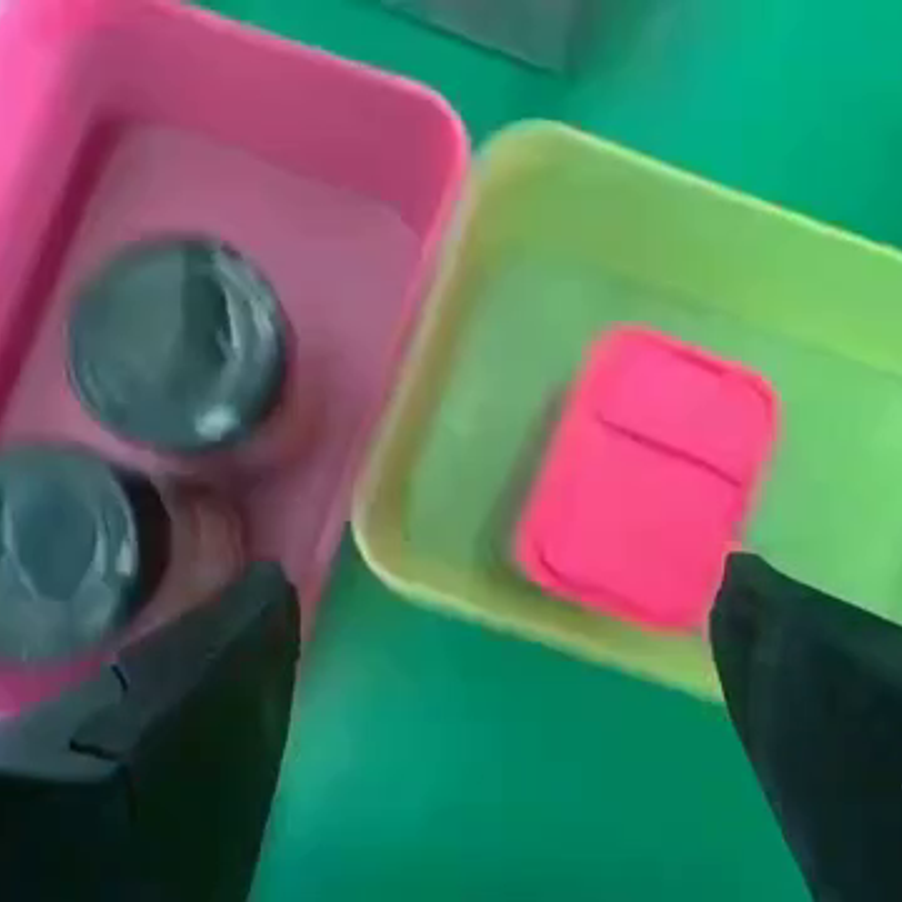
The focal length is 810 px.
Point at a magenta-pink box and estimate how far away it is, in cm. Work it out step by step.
Location: (645, 477)
Edges: (599, 610), (696, 346)
Size in pixels = sqrt((696 - 599)^2 + (610 - 346)^2) = 281 px
True size: about 6.6 cm
Depth = focal length * true size / size in pixels = 810 * 6.6 / 281 = 19.0 cm
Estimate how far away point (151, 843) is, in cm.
6.3
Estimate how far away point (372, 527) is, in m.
0.207
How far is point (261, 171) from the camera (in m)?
0.272
